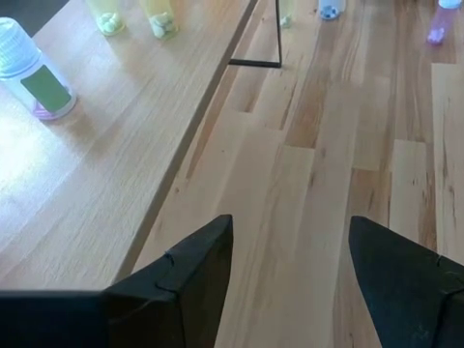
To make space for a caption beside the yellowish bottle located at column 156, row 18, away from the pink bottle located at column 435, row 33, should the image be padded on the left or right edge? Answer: left
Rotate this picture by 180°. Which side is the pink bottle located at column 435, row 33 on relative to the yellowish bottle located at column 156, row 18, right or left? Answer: left
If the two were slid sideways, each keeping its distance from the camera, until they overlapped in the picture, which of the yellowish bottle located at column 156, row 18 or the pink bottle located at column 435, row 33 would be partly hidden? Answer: the pink bottle
